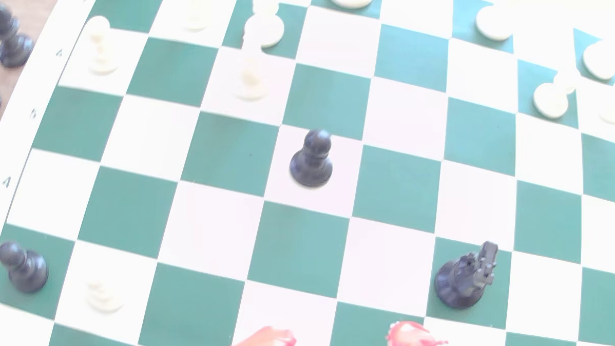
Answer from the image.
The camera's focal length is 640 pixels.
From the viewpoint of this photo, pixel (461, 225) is 0.252 m away.
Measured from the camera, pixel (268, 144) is 0.256 m away.
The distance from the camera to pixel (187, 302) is 0.233 m.
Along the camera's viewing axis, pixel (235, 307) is 0.234 m out.
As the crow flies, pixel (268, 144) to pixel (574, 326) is 0.150 m.
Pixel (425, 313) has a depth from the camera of 0.239 m.
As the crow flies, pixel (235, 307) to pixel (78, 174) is 0.085 m.
